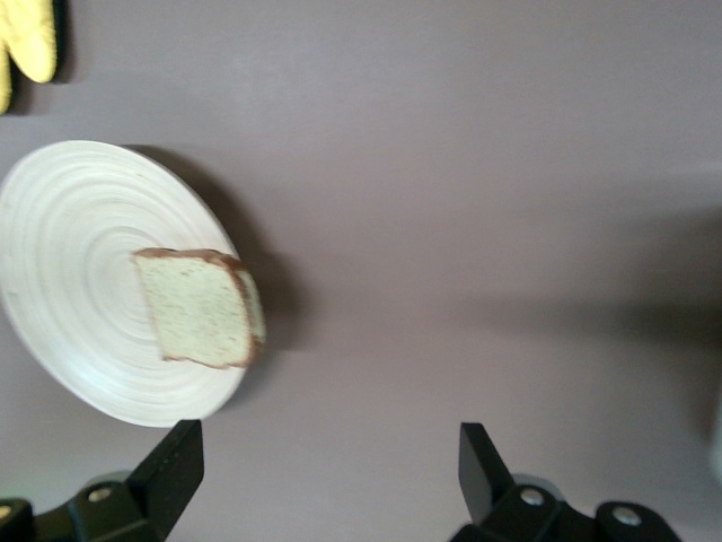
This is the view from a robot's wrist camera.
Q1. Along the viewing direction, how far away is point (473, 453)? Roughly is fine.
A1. 127 millimeters.

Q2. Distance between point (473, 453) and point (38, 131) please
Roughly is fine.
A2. 515 millimeters.

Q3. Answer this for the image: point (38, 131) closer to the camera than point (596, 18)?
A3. No.

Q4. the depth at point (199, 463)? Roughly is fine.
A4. 148 millimeters.

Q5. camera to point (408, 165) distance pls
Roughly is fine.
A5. 352 millimeters.

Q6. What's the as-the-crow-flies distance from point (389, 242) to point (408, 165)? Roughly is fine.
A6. 67 millimeters.

